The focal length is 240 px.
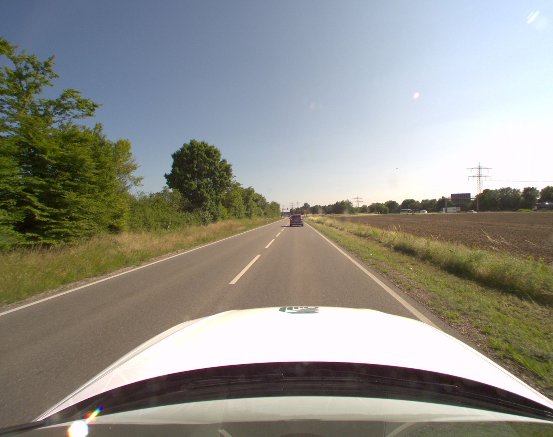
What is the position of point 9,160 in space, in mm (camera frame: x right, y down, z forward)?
(-7604, -1655, 7567)

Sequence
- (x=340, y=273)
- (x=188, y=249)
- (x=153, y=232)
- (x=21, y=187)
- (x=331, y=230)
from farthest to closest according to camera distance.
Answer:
(x=331, y=230) → (x=153, y=232) → (x=188, y=249) → (x=21, y=187) → (x=340, y=273)

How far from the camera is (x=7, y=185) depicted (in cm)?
770

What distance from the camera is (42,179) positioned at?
888cm

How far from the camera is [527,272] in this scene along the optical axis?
464 cm

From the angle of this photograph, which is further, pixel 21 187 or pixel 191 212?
pixel 191 212

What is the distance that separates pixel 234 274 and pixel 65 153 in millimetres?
7855

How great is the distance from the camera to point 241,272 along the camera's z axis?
21.6 ft

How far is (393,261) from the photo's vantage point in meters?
7.69

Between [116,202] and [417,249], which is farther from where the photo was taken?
[116,202]

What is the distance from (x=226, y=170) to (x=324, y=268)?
21497 millimetres

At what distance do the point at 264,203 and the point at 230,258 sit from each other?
62712 millimetres

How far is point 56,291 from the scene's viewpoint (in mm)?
5756

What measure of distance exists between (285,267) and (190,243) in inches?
364

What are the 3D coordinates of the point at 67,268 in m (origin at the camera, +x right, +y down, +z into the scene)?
(-5.64, 1.33, 7.08)

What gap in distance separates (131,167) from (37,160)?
4274mm

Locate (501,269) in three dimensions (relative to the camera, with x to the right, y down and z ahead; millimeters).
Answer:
(5080, 1142, 5086)

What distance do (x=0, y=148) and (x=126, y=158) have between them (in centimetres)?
574

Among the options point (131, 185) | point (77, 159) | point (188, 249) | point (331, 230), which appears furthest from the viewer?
point (331, 230)

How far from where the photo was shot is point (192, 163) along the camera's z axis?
2645 centimetres

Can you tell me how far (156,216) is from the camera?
16.7m

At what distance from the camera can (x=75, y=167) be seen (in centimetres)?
953

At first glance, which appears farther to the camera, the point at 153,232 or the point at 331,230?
the point at 331,230
